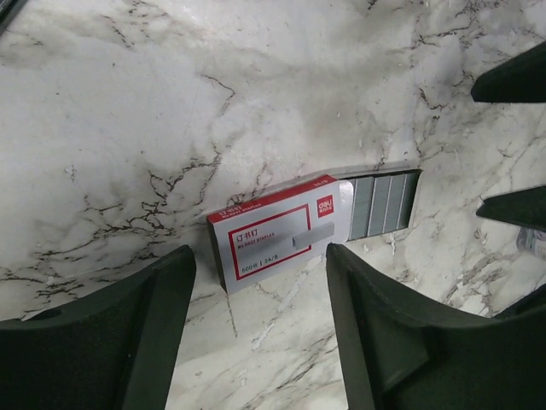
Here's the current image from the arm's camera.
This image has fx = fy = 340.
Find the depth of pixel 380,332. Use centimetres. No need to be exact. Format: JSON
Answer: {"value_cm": 8}
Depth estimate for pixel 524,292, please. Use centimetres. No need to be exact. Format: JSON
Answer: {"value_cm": 39}
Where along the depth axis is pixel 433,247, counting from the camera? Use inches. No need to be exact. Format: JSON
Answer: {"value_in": 10}
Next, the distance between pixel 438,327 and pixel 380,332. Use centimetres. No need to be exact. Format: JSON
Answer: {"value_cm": 3}
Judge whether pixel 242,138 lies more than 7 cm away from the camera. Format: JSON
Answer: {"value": true}
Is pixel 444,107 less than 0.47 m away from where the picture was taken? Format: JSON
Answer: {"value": true}
